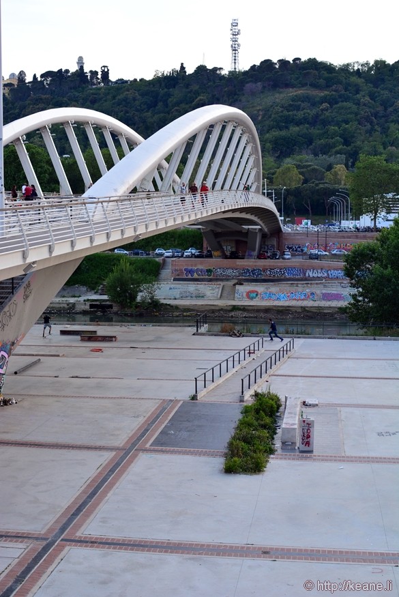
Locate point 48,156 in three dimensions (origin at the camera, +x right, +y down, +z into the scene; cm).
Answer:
(-1315, -1232, 7219)

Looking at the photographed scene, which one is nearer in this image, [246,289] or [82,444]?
[82,444]

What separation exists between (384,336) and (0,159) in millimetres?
23435

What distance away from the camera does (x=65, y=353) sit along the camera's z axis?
102ft

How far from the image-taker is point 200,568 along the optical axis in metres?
11.3

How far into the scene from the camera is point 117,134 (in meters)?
42.2

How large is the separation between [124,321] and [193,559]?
135ft

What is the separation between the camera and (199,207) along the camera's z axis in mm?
34719

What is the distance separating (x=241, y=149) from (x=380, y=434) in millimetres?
43763

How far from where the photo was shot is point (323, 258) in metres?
71.1

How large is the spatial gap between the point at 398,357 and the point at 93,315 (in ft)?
98.4

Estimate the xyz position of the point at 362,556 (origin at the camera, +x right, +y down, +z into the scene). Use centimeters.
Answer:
(228, 361, 1163)

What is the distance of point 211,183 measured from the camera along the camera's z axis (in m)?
45.4

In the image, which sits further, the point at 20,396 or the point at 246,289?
the point at 246,289

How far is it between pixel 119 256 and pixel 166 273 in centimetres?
510

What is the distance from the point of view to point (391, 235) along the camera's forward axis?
149 feet

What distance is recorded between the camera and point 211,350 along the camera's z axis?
105ft

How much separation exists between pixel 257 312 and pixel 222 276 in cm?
843

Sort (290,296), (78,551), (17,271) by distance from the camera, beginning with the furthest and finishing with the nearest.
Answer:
(290,296) → (17,271) → (78,551)

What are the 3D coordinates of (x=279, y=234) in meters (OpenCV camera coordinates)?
(7.61, -6.07, 78.62)

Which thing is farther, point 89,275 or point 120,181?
point 89,275

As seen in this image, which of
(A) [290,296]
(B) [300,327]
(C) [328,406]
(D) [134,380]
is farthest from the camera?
(A) [290,296]

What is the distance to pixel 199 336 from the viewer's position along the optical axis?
37.1 meters
